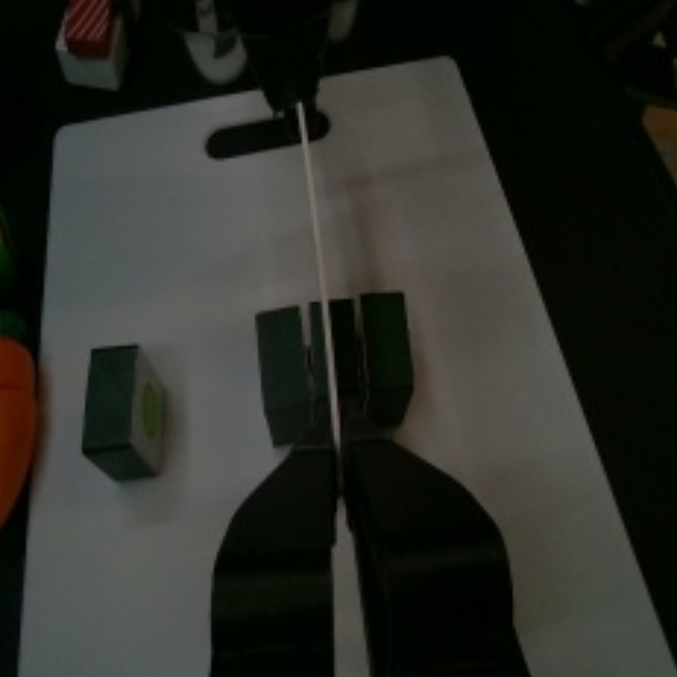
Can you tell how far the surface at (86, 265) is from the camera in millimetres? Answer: approx. 226 millimetres
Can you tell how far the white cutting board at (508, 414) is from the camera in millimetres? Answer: approx. 203 millimetres
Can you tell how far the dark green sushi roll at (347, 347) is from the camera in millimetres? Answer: approx. 176 millimetres
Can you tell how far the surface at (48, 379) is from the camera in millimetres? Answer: approx. 205 millimetres
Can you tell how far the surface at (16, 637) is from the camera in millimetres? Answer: approx. 170 millimetres
